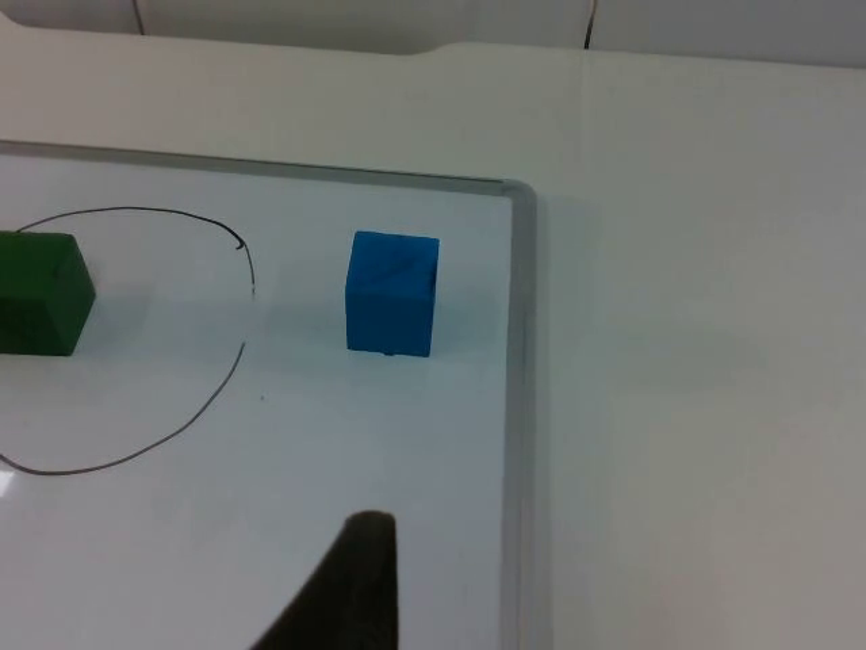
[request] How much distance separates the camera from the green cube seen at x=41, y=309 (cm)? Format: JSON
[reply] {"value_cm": 43.8}
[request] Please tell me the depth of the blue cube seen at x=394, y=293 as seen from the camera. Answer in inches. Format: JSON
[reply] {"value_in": 17.4}
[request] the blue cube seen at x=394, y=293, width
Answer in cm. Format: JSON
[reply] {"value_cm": 4.9}
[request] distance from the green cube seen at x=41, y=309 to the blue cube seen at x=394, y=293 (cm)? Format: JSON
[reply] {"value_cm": 18.6}
